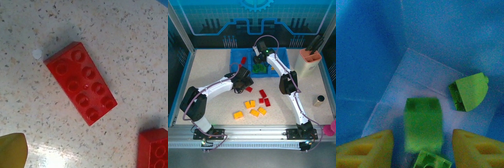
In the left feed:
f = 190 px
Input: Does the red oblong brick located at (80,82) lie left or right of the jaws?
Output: left
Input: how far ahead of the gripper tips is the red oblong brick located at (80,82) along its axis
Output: 6.2 centimeters
